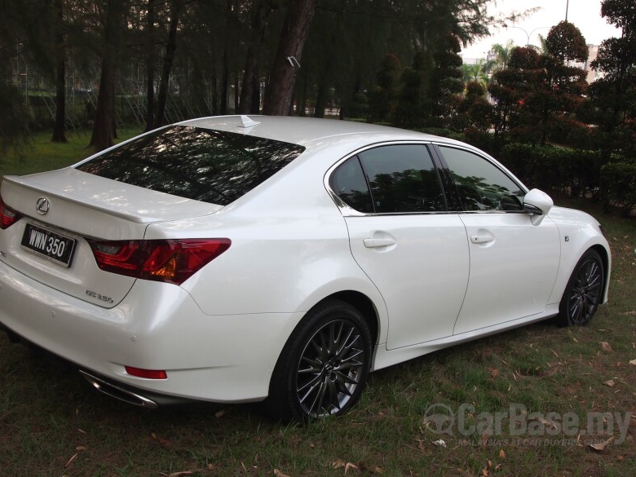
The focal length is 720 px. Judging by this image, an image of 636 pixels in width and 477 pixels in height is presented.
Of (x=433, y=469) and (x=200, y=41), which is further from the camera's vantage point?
(x=200, y=41)

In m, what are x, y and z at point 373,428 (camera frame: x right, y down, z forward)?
(0.29, 0.99, 3.74)

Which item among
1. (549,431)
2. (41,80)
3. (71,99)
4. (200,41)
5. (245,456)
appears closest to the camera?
(245,456)

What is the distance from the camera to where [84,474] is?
314 centimetres

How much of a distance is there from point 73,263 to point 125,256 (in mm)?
350

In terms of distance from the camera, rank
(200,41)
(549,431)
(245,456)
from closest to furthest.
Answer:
(245,456) < (549,431) < (200,41)

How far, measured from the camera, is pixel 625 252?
9411mm

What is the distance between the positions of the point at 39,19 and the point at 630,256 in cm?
850

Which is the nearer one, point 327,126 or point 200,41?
point 327,126

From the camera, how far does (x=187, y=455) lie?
337 cm

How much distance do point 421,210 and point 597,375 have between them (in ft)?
5.85

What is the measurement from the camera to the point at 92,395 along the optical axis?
3.83 m

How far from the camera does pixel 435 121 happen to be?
67.6ft

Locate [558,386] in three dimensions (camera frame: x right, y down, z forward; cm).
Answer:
(154, 95, 465)

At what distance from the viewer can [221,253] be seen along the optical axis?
3.15 metres

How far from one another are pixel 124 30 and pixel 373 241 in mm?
9315

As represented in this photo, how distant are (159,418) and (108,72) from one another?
1038cm

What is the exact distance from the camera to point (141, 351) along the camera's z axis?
119 inches

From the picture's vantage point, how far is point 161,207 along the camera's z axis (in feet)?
10.8

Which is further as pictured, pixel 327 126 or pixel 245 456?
pixel 327 126

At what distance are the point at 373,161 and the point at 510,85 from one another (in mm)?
11956

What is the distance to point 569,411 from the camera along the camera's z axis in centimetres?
428

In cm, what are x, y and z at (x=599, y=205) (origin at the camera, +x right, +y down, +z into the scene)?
(499, -59, 1290)
